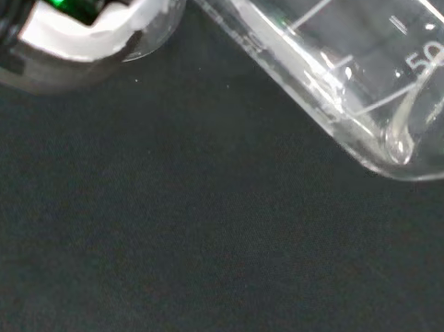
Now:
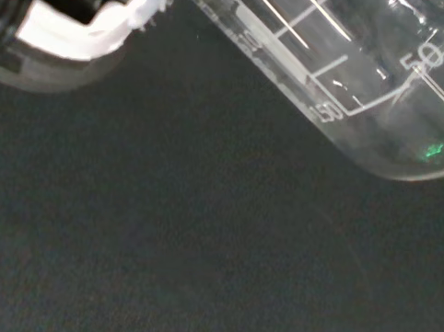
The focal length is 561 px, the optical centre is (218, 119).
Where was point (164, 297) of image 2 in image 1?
out of view
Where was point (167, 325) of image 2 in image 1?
out of view
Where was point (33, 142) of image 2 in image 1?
[63, 196]
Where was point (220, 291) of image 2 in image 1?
out of view
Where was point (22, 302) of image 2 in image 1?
out of view
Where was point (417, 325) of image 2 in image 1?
out of view
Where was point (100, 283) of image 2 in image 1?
out of view
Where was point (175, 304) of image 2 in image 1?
out of view
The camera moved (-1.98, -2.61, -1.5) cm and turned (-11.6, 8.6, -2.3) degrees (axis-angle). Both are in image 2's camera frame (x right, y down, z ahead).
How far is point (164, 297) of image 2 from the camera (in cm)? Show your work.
Match in image 1: out of view, so can't triangulate
Depth ≈ 23.9 cm
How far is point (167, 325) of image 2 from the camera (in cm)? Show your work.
Match in image 1: out of view, so can't triangulate
Depth ≈ 23.9 cm
